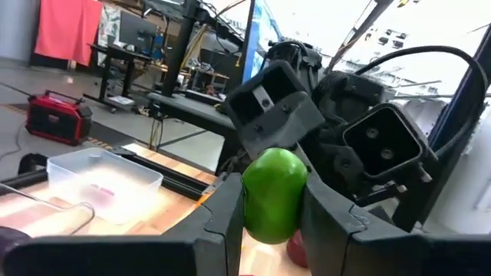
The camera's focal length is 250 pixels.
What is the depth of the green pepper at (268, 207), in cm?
9.6
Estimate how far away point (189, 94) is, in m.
1.16
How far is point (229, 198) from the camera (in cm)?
8.0
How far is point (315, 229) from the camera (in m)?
0.08
